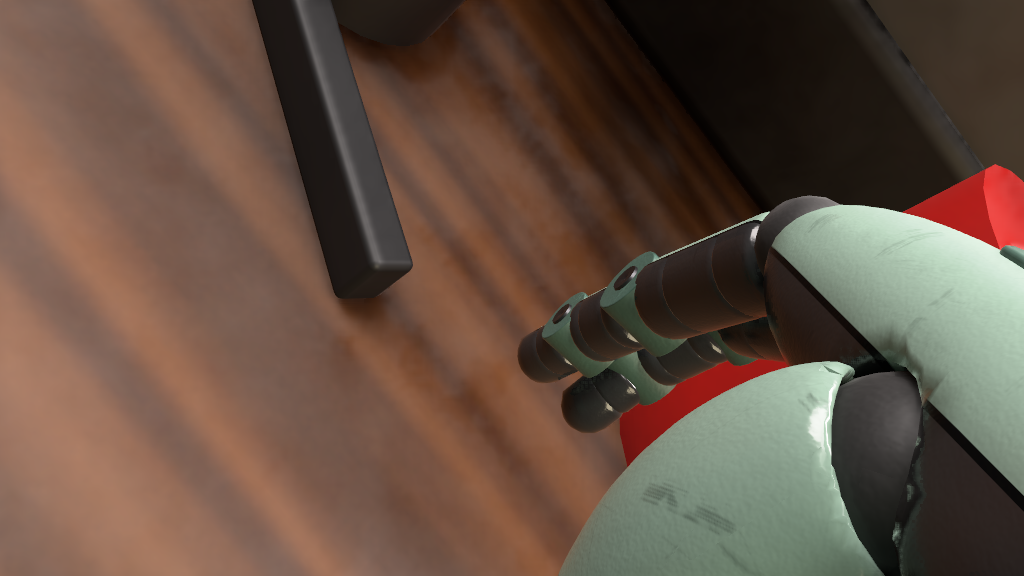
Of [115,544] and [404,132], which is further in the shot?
[404,132]

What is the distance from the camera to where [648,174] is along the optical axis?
1.570ft

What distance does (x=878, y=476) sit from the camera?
0.072 m

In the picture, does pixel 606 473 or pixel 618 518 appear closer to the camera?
pixel 618 518

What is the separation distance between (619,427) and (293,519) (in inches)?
6.21

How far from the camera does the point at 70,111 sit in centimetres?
26.4

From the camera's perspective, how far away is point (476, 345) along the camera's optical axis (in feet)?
1.096

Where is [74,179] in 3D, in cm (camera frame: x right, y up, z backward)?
(-12.6, 3.1, -25.5)

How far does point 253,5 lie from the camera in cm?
33.2

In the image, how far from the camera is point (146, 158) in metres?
0.274

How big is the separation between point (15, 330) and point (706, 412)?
0.203 m

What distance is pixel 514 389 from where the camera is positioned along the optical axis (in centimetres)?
33.7

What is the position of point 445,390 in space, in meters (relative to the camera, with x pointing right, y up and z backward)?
(-0.024, -0.036, -0.314)

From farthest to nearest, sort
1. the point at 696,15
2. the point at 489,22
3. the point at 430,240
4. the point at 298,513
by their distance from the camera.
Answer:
the point at 696,15
the point at 489,22
the point at 430,240
the point at 298,513

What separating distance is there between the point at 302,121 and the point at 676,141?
270mm

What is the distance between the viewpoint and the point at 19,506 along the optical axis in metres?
0.209

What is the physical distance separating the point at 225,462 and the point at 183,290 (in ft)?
0.175

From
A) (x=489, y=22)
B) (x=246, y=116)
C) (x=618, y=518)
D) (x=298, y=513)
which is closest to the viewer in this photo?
(x=618, y=518)

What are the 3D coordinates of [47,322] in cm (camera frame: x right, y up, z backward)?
(-12.2, -0.9, -23.2)

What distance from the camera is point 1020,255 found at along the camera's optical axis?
8.5 cm

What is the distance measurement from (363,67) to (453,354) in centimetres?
12.6

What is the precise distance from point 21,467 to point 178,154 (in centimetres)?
11.1

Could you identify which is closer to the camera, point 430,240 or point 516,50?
point 430,240
